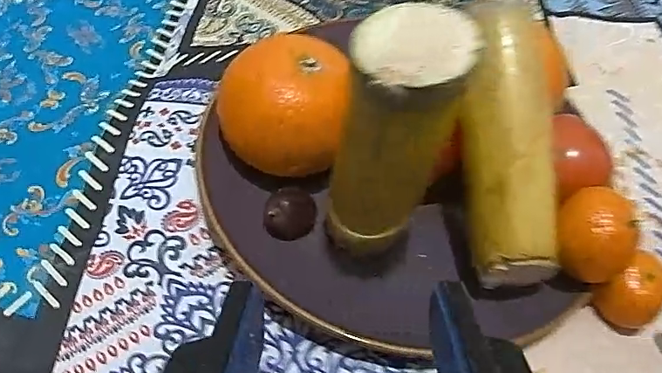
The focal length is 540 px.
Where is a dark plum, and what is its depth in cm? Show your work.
Location: (288, 213)
Edge pixels: (285, 240), (294, 186)
Size in the image = √((294 - 285)² + (240 - 186)²) = 55 px
Real size ≈ 2.2 cm
Distance from the camera = focal length · real size / size in the image = 540 · 2.2 / 55 = 21.6 cm
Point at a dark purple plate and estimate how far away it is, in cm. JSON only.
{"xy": [410, 296], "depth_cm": 20.4}
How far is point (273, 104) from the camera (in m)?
0.207
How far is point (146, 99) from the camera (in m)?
0.258
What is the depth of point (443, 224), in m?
0.231
